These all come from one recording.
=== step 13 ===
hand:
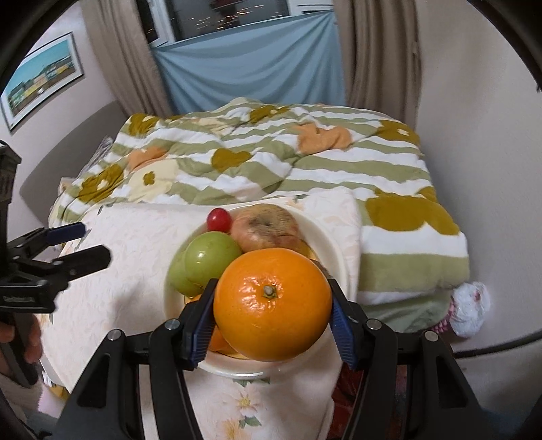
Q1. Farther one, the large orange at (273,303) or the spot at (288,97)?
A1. the spot at (288,97)

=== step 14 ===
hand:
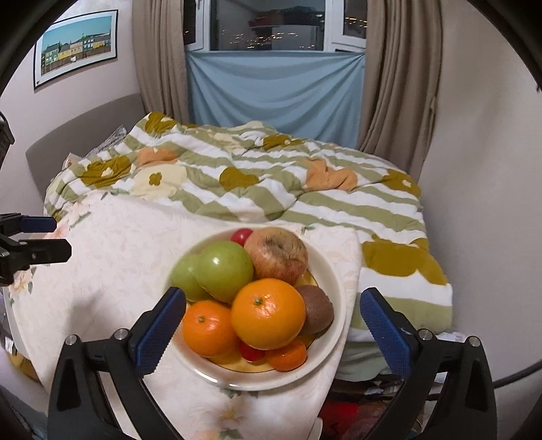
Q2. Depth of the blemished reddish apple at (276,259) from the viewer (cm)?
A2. roughly 19.6 centimeters

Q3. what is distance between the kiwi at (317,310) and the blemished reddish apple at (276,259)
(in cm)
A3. roughly 6.1 centimeters

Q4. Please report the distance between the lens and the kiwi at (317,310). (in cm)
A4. roughly 17.7 centimeters

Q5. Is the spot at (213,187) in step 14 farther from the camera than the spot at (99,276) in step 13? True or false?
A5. true

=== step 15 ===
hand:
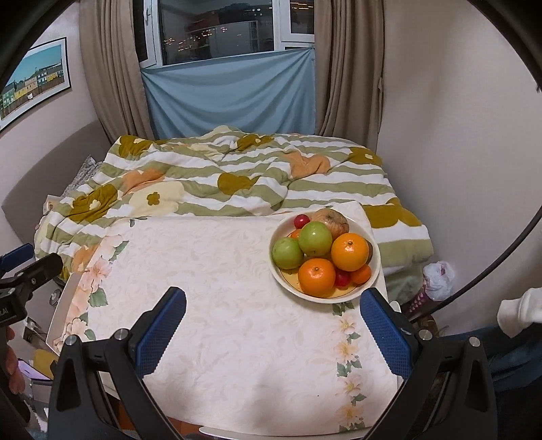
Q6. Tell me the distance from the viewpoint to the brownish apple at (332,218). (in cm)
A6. roughly 34.3 centimeters

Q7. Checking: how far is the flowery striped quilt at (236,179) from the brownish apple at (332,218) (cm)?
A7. roughly 56.9 centimeters

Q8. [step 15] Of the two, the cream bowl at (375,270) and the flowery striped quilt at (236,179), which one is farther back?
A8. the flowery striped quilt

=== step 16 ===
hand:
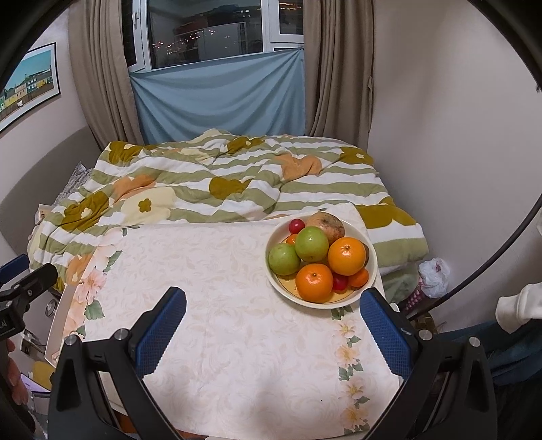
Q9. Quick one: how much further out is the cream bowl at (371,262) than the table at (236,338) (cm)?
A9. roughly 5.0 centimeters

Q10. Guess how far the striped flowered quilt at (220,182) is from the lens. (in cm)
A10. roughly 81.0 centimeters

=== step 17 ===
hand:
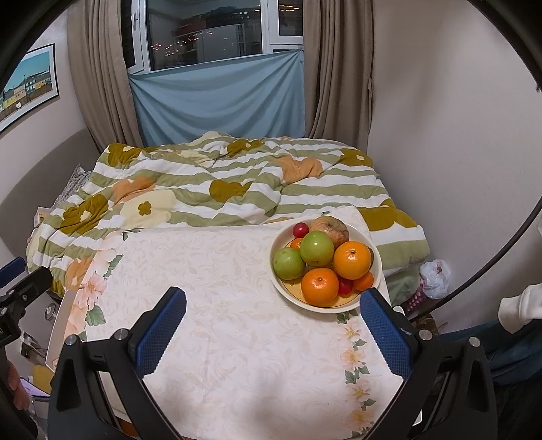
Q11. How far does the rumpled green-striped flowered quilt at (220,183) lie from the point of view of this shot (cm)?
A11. roughly 81.4 centimeters

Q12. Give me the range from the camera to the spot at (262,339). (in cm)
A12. roughly 27.8 centimeters

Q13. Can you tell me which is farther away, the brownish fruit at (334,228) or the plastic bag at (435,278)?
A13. the plastic bag

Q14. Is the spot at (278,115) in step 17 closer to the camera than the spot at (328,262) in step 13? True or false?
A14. false

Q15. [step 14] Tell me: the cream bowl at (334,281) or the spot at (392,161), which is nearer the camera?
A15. the cream bowl at (334,281)

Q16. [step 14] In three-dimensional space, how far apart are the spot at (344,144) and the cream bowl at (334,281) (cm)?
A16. roughly 135.0 centimeters

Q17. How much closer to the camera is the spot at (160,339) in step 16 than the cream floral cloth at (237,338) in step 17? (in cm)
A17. 20.5 centimeters

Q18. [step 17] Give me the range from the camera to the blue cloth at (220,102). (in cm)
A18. roughly 126.6 centimeters

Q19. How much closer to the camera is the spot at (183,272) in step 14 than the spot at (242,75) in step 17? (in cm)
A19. 93.7 centimeters

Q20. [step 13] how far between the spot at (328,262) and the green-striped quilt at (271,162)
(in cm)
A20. roughly 47.6 centimeters

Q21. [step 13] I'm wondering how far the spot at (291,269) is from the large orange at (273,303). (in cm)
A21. roughly 1.8 centimeters

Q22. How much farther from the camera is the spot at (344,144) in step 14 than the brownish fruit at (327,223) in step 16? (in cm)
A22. 96.5 centimeters

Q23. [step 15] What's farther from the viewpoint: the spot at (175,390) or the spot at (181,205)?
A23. the spot at (181,205)

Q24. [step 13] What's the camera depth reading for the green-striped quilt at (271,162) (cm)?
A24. roughly 61.4 centimeters

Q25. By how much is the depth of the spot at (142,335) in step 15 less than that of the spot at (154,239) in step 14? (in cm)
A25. 23.7 centimeters

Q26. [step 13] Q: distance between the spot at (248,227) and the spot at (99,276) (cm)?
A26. roughly 31.0 centimeters

